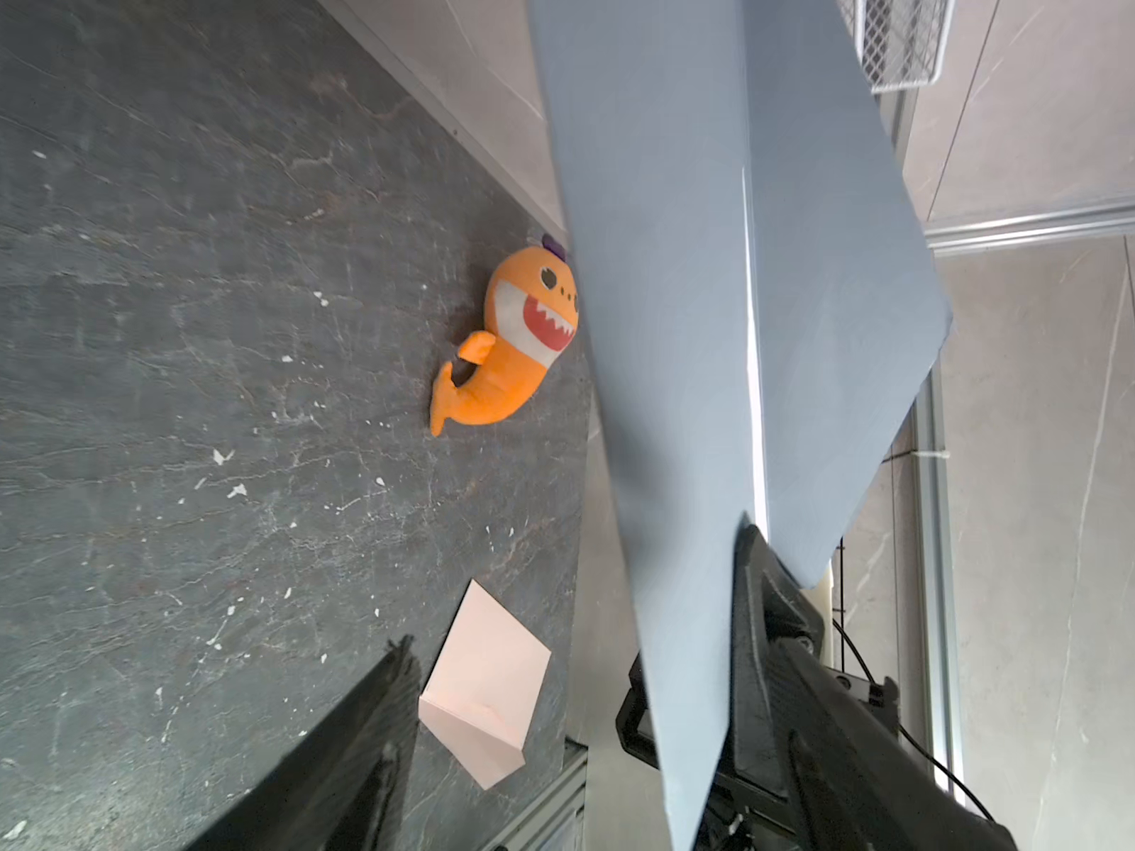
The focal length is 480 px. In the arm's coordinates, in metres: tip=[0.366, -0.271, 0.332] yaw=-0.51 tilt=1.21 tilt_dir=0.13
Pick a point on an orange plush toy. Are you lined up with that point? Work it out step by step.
Orange plush toy: pixel (532, 291)
Going straight down, the gripper lands at: (6, 560)
Error right in the picture ≈ 0.316 m
Error up in the picture ≈ 0.214 m
Picture right, in the arm's axes = (cos(yaw), sin(yaw)) = (cos(-0.51), sin(-0.51)) = (0.873, -0.488)
Picture up, in the arm's axes = (-sin(yaw), cos(yaw)) = (0.488, 0.873)
Move = error right × picture right + error up × picture up = 0.316 × (0.873, -0.488) + 0.214 × (0.488, 0.873) = (0.380, 0.033) m
Target = tip + move = (0.366, -0.271) + (0.380, 0.033) = (0.746, -0.238) m
Length of the move = √(0.380² + 0.033²) = 0.381 m
Lined up (within 0.02 m)? 0.381 ≥ 0.02, so no
